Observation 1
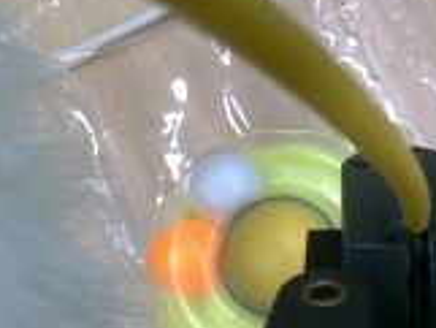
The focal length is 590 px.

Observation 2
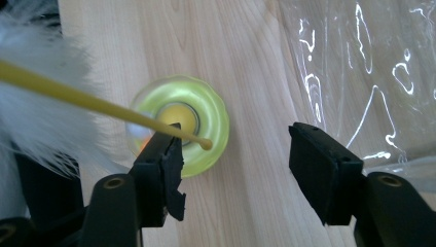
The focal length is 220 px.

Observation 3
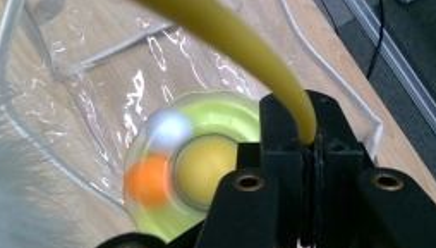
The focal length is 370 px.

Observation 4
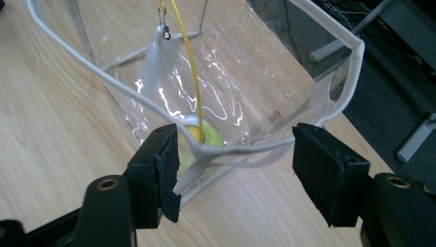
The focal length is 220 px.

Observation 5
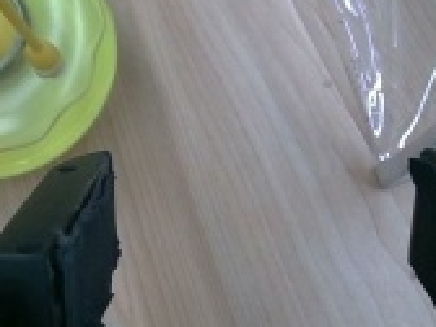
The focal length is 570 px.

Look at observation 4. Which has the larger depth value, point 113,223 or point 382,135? Looks like point 382,135.
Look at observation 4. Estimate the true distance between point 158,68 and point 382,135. Just about 146.0 centimetres.
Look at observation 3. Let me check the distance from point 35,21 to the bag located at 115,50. I get 9.5 centimetres.
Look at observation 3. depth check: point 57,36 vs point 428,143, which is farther Point 428,143 sits farther back.
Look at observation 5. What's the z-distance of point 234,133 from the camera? About 23.7 centimetres from the camera.
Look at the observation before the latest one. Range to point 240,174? Maybe 34.8 centimetres.
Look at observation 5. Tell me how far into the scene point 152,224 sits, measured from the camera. Close to 22.4 centimetres.
